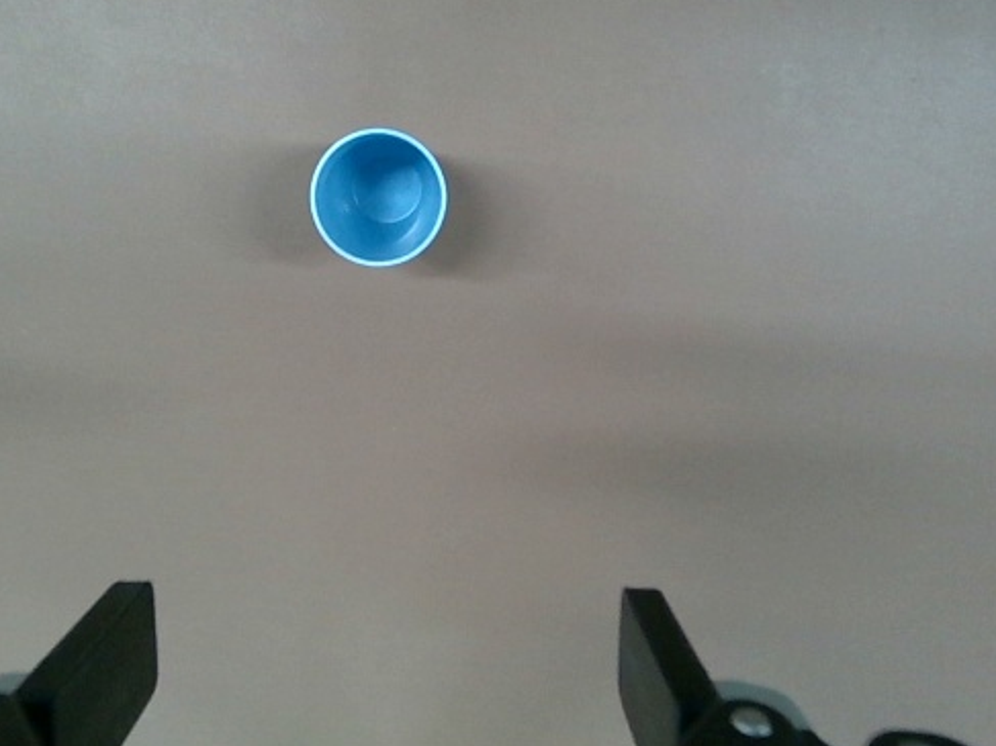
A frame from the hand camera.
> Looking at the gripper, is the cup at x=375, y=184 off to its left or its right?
Left
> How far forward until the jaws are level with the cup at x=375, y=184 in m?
0.401 m
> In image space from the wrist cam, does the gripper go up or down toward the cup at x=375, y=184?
Up
